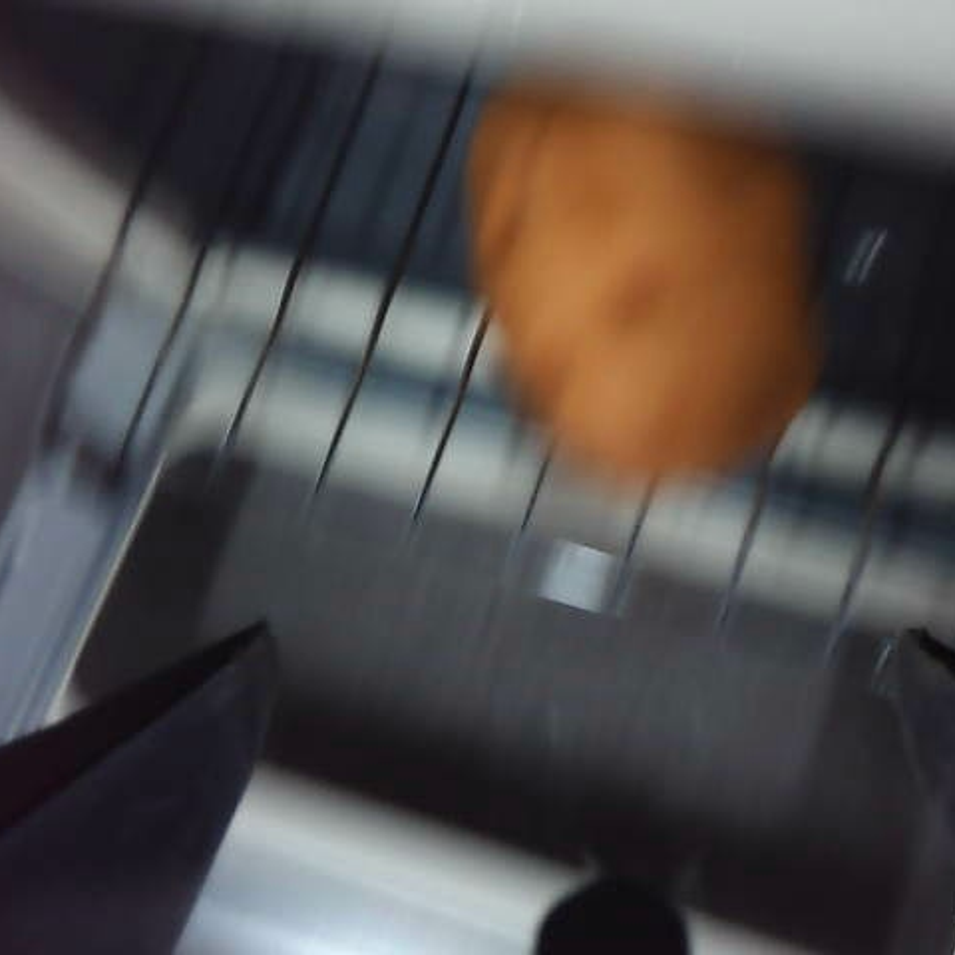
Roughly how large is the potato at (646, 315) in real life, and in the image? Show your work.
Physical size ~ 6.8 cm
Edges: (624, 89), (663, 481)
Apparent size = sqrt((663 - 624)**2 + (481 - 89)**2) = 394 px
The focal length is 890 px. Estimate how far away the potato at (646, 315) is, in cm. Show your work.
Distance from the camera = focal length * physical size / apparent size = 890 * 6.8 / 394 = 15.4 cm
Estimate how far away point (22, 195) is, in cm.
18.5
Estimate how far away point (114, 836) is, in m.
0.091
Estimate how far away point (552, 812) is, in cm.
25.2
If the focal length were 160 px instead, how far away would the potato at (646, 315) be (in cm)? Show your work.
Distance from the camera = focal length * physical size / apparent size = 160 * 6.8 / 394 = 2.8 cm
